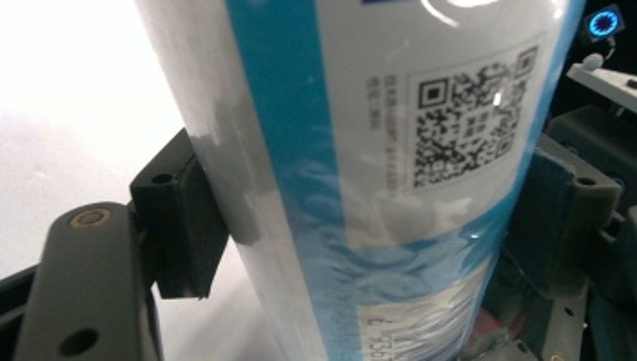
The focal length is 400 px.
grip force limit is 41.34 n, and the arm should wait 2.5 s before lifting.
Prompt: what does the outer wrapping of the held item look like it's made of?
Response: shiny clear plastic film

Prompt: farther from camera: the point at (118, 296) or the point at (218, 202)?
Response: the point at (218, 202)

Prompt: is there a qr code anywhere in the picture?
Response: yes, there's a black and white qr code in view.

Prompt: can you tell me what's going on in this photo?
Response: a black two-jawed gripper is holding a shiny white and blue cylindrical package with a qr code on it, over a pale surface.

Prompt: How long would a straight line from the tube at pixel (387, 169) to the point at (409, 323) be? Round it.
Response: 5 centimetres

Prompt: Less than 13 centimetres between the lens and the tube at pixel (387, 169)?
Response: yes

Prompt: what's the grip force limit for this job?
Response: the grip force limit is 41.34 n.

